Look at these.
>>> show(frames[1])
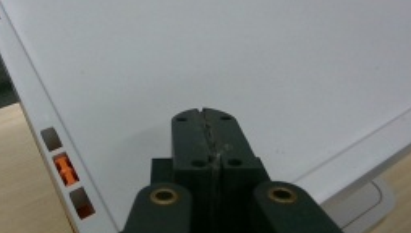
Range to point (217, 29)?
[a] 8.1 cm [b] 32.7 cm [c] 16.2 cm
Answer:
c
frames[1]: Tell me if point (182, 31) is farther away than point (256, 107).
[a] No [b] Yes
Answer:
b
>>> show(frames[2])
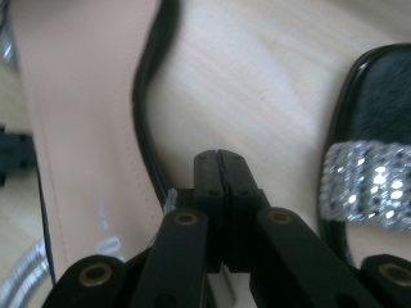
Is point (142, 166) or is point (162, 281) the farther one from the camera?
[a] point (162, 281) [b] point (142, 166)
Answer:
b
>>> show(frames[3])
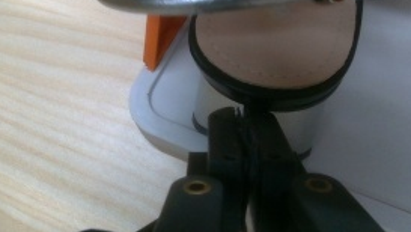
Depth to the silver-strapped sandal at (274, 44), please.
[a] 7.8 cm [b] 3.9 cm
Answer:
a
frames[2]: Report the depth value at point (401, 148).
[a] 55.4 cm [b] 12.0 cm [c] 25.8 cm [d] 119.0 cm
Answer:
b
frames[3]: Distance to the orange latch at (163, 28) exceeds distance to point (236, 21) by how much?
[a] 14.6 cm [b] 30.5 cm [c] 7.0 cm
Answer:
c
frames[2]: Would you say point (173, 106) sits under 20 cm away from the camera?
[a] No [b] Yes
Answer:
b
